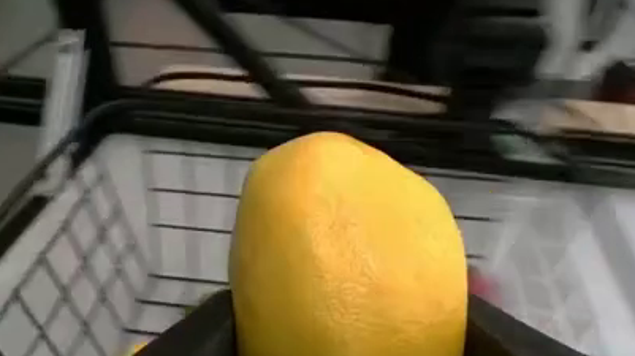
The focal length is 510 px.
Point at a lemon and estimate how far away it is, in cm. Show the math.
Location: (347, 257)
Edge pixels: (235, 307), (466, 307)
Apparent span = 466 - 235 = 231 px
Actual span ≈ 4.1 cm
Depth = focal length · actual span / apparent span = 510 · 4.1 / 231 = 9.1 cm
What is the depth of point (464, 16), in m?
0.396
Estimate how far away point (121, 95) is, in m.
0.499
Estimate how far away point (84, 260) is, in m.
0.379
